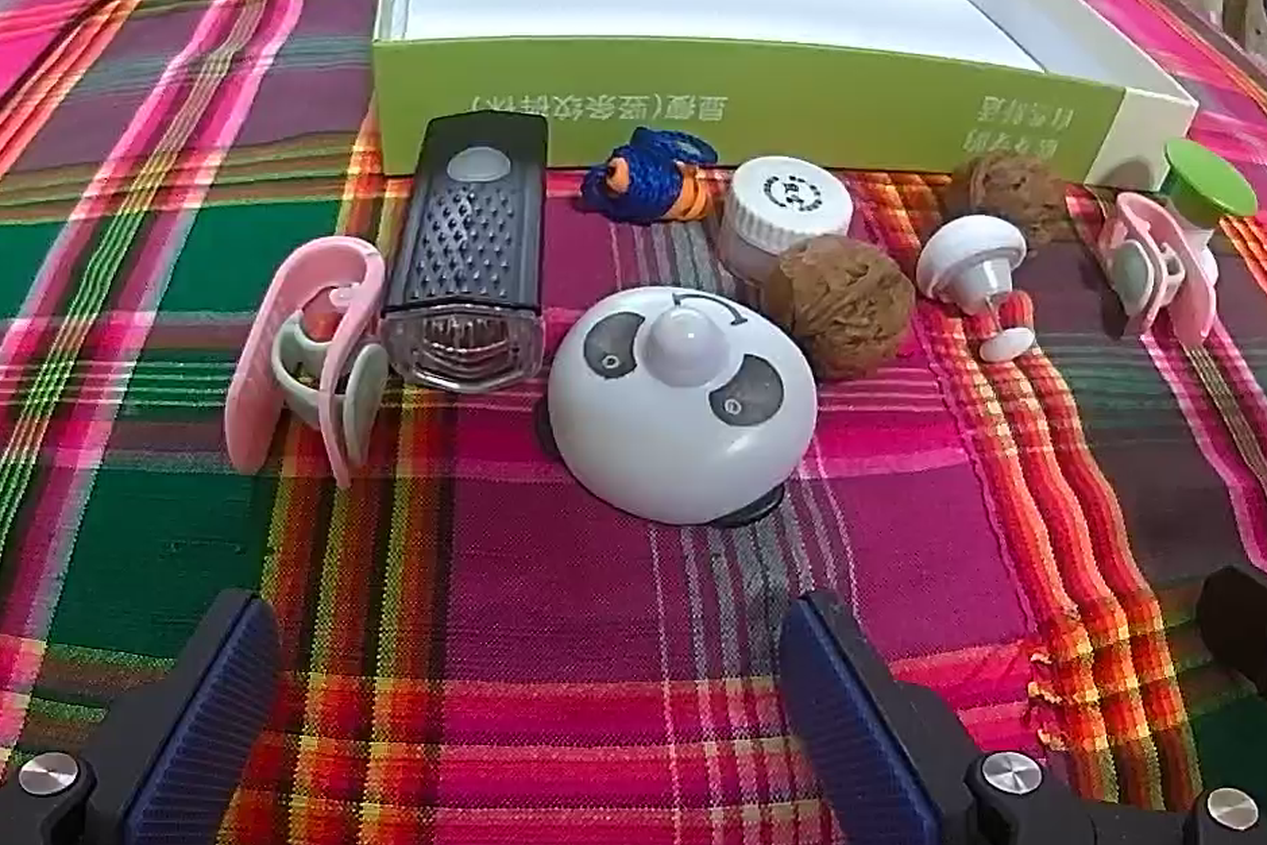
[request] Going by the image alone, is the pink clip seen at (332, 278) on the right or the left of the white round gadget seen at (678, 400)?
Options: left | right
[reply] left
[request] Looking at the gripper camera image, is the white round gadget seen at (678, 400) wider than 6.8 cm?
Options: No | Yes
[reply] No
